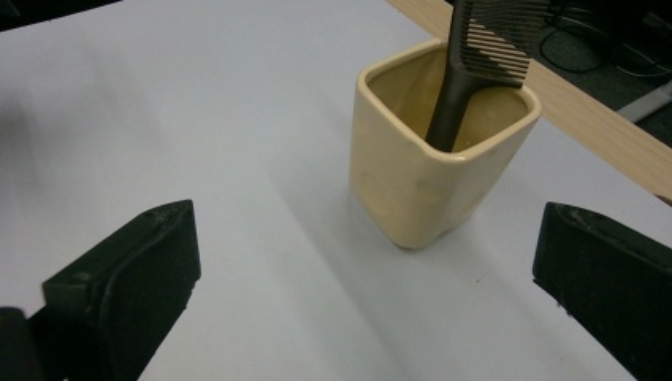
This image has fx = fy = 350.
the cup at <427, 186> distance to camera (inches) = 7.0
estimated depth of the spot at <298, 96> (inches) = 13.4
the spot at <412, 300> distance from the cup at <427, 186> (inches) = 3.7
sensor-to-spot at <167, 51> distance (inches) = 14.9
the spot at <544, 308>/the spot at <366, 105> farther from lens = spot at <544, 308>
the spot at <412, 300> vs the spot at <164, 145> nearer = spot at <412, 300>
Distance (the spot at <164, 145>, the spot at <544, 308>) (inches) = 12.8
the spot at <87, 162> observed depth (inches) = 11.6
